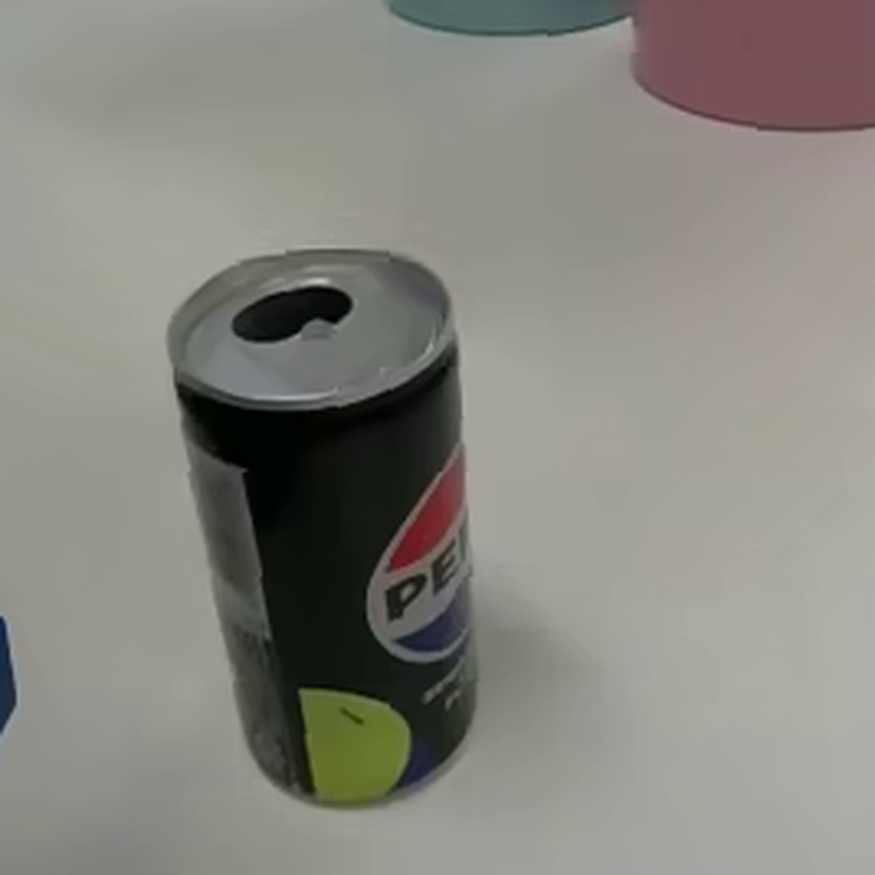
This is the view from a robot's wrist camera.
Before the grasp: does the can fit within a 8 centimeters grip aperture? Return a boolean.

true

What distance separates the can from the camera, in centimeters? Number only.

22.5

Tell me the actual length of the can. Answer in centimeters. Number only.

11.4

